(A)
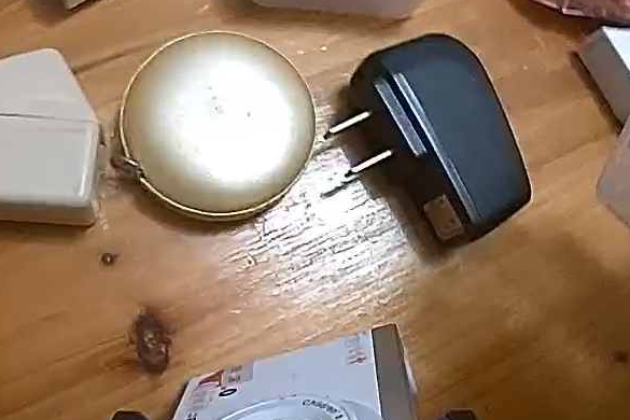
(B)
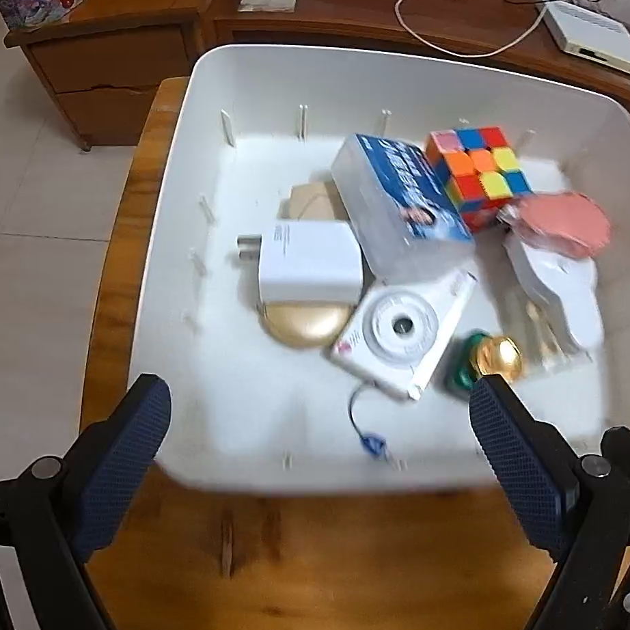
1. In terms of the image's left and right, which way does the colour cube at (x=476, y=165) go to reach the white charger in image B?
left
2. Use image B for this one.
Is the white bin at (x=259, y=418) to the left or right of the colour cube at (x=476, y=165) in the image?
left
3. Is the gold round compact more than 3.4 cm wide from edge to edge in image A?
yes
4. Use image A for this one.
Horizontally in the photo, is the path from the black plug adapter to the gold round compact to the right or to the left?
left
